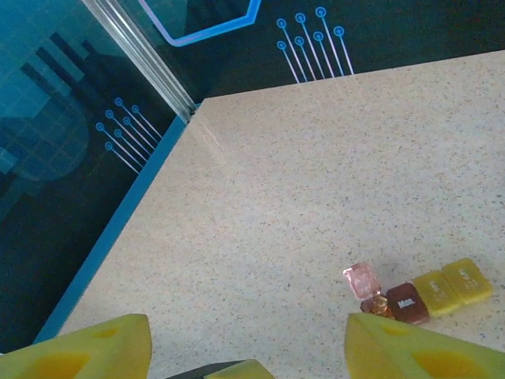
As seen in the frame, should the yellow box at column 438, row 296 be carried up or down to reach the blue strip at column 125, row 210?
Answer:
Up.
In terms of the image's left and right, which way does the blue strip go to reach the yellow box at column 438, row 296?
Answer:
Right.
Given a 0.05 m finger opening, is the yellow box at column 438, row 296 too wide?
Answer:
No.
Look at the blue strip. Is the yellow box at column 438, row 296 closer to the camera than that, or farther?
Answer:
Closer.
